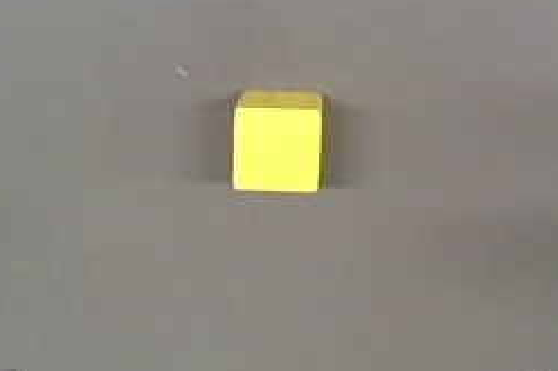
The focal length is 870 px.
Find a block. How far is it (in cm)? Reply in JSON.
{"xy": [277, 124], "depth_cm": 49.1}
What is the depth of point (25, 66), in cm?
53.8
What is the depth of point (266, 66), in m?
0.54
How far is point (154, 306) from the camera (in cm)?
57.0
